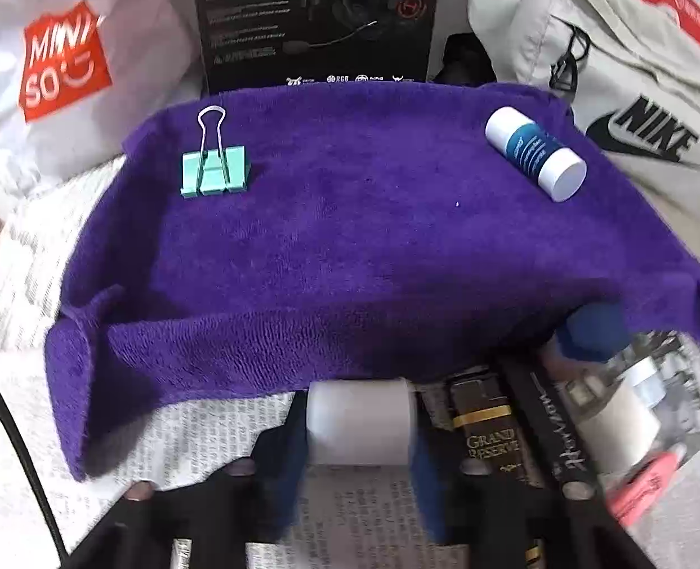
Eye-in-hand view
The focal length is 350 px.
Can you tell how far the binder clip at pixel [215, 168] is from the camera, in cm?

Somewhere near 19.1 cm.

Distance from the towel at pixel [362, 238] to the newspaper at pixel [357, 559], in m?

Roughly 0.141 m.

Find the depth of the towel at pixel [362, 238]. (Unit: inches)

Approximately 6.7 in.

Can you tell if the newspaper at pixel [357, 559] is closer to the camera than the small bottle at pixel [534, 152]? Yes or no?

Yes

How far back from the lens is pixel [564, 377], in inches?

Close to 4.9 in.

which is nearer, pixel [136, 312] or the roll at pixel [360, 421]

That would be the roll at pixel [360, 421].

